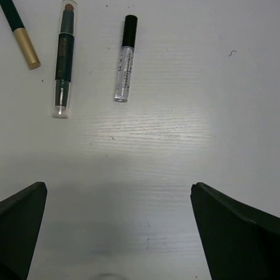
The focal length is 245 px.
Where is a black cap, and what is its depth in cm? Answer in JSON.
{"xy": [130, 31], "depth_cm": 25.2}
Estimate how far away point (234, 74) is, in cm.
26.9
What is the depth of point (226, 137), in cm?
27.0
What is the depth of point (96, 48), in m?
0.26
